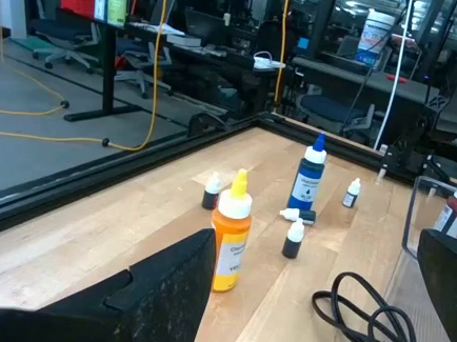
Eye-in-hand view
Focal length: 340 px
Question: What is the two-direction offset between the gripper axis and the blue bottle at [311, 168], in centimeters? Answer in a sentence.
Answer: Aligning the claw with the blue bottle at [311, 168] in the gripper's frame takes 3.2 cm to the right and 7.8 cm down.

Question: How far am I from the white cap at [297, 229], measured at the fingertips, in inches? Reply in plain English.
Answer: Straight-line range from the fingertips to the white cap at [297, 229]: 11.4 in.

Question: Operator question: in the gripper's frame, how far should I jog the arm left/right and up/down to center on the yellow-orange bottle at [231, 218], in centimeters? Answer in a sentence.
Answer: In the end effector's frame, pointing the fingers straight at the yellow-orange bottle at [231, 218] calls for a shift of 5.1 cm to the left and 7.1 cm down.

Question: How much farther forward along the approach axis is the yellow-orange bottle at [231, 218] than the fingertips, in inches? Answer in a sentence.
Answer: Only counting the approach direction, the yellow-orange bottle at [231, 218] is forward of the fingertip plane by 6.7 in.

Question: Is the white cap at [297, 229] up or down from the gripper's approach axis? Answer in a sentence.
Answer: For pointing at the white cap at [297, 229], the required vertical shift in the tool frame is down.

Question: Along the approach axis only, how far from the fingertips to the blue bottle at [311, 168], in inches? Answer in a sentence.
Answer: To be level with the blue bottle at [311, 168], the gripper must still advance 13.1 in.

